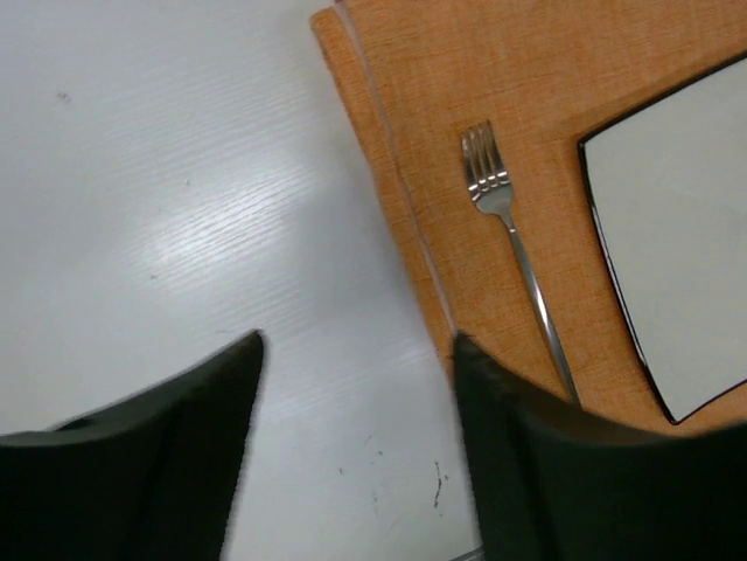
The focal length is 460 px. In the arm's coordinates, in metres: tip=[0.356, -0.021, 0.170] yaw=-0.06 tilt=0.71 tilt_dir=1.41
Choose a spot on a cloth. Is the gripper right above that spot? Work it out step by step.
Cloth: at (549, 69)
Where the gripper would land: (345, 267)
Offset right in the picture ≈ 0.125 m
Offset up in the picture ≈ 0.123 m
Picture right, in the arm's axes = (cos(yaw), sin(yaw)) = (cos(-0.06), sin(-0.06)) = (0.998, -0.060)
Picture up, in the arm's axes = (-sin(yaw), cos(yaw)) = (0.060, 0.998)
Move = offset right × picture right + offset up × picture up = 0.125 × (0.998, -0.060) + 0.123 × (0.060, 0.998) = (0.132, 0.115) m
New position = tip + move = (0.356, -0.021) + (0.132, 0.115) = (0.488, 0.094) m
Length of the move = √(0.132² + 0.115²) = 0.175 m
Lined up (within 0.02 m)? 0.175 ≥ 0.02, so no
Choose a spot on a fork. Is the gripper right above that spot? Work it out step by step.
Fork: at (488, 184)
Where the gripper would land: (345, 267)
Offset right in the picture ≈ 0.090 m
Offset up in the picture ≈ 0.054 m
Picture right, in the arm's axes = (cos(yaw), sin(yaw)) = (cos(-0.06), sin(-0.06)) = (0.998, -0.060)
Picture up, in the arm's axes = (-sin(yaw), cos(yaw)) = (0.060, 0.998)
Move = offset right × picture right + offset up × picture up = 0.090 × (0.998, -0.060) + 0.054 × (0.060, 0.998) = (0.093, 0.048) m
New position = tip + move = (0.356, -0.021) + (0.093, 0.048) = (0.449, 0.027) m
Length of the move = √(0.093² + 0.048²) = 0.105 m
Lined up (within 0.02 m)? 0.105 ≥ 0.02, so no
